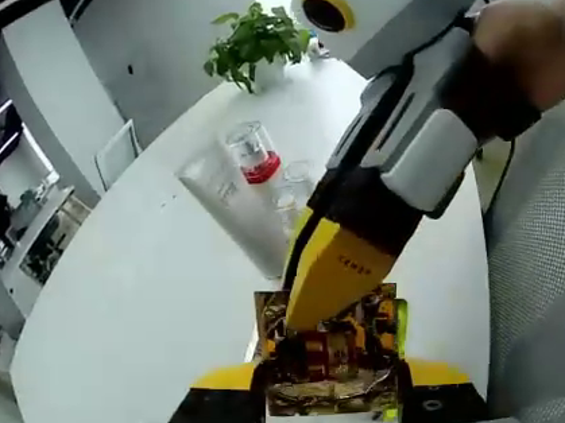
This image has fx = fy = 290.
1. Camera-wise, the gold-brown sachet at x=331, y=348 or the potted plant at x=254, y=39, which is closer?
In this photo, of the gold-brown sachet at x=331, y=348 and the potted plant at x=254, y=39, the one closer to the camera is the gold-brown sachet.
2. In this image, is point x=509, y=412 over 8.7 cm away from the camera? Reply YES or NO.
YES
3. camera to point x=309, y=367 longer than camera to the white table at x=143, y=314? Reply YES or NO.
NO
